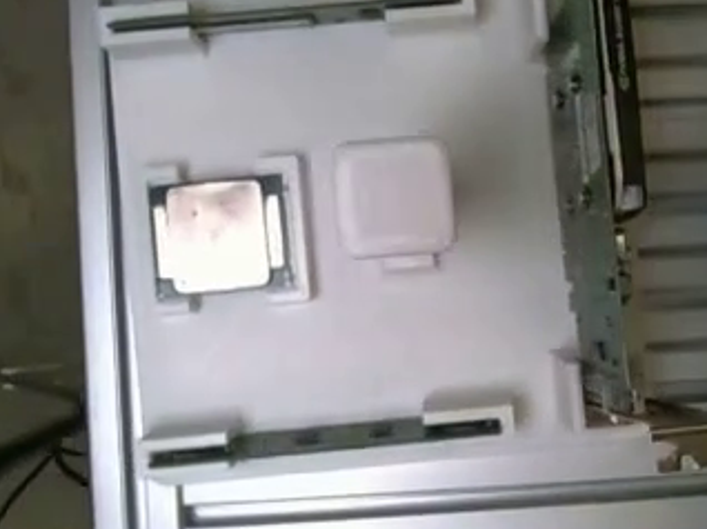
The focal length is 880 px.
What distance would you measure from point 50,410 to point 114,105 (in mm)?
982

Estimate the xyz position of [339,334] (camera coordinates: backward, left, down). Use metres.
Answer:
(-0.355, 0.005, 0.028)

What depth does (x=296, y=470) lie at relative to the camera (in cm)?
33.9

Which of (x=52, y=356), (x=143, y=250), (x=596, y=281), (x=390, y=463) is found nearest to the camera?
(x=596, y=281)

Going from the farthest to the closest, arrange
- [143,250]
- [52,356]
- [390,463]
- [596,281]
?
[52,356] → [143,250] → [390,463] → [596,281]

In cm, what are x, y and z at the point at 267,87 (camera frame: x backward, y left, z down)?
(-35.6, 3.4, -7.1)

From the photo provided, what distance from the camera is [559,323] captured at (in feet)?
1.15

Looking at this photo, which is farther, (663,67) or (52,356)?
(52,356)

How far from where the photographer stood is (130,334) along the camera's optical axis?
0.38 meters

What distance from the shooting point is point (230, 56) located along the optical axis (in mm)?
358

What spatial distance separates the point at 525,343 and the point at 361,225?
0.518 feet

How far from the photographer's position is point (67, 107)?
1.25 meters

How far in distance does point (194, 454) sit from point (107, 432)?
1.98 inches

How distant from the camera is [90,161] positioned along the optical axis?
371 mm

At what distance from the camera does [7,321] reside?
49.67 inches

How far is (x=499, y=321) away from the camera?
1.152ft

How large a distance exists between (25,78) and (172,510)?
1031 mm

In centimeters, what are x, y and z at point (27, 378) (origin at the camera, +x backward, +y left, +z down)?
(-124.8, 44.0, 15.6)

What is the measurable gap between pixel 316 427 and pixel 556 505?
10.5cm

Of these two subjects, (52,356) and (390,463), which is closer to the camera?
(390,463)

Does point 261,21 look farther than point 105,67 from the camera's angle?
No

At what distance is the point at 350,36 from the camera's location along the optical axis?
35.4 cm

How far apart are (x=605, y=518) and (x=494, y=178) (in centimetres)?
14.9
